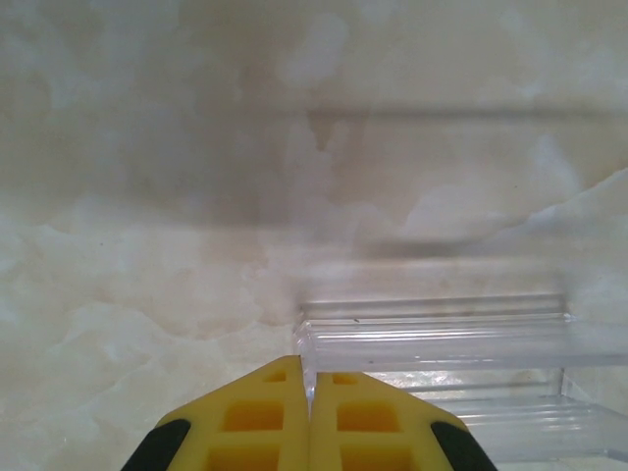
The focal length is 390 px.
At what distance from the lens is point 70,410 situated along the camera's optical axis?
142 millimetres

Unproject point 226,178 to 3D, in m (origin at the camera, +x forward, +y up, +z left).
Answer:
(0.127, 0.020, 0.027)

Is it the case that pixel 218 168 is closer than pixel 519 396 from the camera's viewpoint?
Yes

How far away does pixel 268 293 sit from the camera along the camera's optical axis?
137 mm

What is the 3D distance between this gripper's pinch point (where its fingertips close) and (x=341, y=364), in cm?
5.3

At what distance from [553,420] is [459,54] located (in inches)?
5.73

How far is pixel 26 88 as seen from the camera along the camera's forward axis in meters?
0.12

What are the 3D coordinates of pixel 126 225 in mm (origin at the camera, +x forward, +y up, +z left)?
(129, 5, 61)

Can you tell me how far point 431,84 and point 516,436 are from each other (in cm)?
14.1

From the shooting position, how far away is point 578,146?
0.13 metres

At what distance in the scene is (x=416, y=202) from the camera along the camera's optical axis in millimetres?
133

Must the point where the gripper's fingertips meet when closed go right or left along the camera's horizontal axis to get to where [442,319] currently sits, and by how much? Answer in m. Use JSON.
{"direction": "right", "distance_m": 0.049}

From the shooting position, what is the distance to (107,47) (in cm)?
11.7

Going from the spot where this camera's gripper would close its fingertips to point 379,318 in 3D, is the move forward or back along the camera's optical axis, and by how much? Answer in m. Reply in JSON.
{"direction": "forward", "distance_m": 0.047}

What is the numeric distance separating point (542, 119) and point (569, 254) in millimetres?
50

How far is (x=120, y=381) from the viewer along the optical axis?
0.462 ft

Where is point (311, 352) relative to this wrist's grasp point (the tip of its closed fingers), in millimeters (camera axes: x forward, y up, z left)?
(48, -8, -1)

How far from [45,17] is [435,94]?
122 millimetres

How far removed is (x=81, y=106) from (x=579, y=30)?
0.528 ft

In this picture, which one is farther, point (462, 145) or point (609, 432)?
point (609, 432)

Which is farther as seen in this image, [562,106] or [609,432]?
[609,432]

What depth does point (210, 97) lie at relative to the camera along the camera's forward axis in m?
0.12

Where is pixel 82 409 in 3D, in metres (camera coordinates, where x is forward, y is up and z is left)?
(0.142, -0.064, 0.084)

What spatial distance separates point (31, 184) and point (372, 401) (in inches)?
4.90

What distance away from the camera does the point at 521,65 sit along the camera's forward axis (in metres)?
0.12
